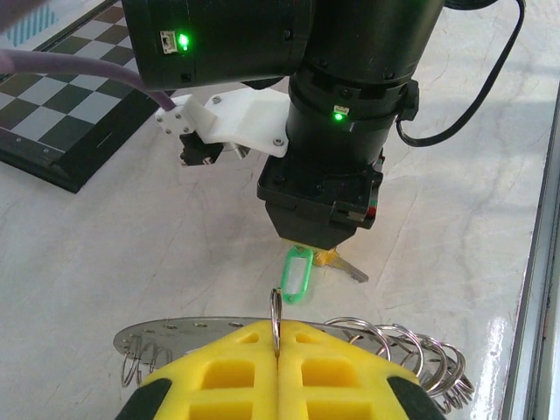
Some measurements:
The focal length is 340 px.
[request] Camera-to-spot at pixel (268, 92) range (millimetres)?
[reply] 202 mm.
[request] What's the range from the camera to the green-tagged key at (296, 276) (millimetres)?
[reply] 255 mm.
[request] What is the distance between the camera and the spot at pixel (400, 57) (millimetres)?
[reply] 130 mm.
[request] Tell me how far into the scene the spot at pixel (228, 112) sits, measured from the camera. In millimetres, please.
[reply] 197 mm.
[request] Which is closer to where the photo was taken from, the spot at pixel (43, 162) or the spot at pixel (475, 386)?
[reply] The spot at pixel (475, 386).
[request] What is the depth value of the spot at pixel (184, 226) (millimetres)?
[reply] 303 mm.
